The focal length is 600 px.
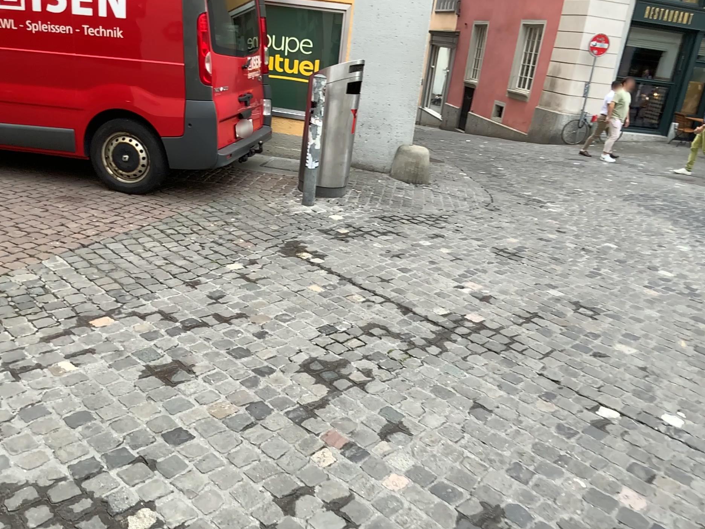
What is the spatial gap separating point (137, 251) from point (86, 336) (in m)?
1.22

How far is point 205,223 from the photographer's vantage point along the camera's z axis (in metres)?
4.77

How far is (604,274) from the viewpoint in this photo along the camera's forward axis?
459 cm

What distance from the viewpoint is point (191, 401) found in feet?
8.04

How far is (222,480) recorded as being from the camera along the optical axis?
2039 millimetres

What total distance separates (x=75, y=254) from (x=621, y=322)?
3456 mm

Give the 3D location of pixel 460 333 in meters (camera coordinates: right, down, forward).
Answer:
(0.60, 0.38, 3.33)

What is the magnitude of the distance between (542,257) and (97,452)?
370cm

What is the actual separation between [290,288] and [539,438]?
1.78 meters

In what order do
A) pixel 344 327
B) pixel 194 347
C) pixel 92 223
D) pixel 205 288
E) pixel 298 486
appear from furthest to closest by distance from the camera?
pixel 92 223 → pixel 205 288 → pixel 344 327 → pixel 194 347 → pixel 298 486

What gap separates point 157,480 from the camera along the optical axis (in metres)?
2.01

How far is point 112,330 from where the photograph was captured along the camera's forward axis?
116 inches

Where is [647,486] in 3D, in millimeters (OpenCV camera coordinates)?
(1094, 825, 2251)

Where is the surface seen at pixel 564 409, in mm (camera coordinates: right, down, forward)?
(946, 648, 2693)

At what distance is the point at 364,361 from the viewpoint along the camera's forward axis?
2930 millimetres

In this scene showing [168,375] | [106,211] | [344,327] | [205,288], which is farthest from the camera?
[106,211]

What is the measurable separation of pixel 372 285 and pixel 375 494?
193cm

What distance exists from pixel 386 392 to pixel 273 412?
53 cm

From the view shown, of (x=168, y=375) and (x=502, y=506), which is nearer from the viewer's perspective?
(x=502, y=506)

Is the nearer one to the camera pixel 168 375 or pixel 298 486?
pixel 298 486

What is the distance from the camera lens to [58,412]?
90.1 inches

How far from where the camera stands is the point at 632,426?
263 cm
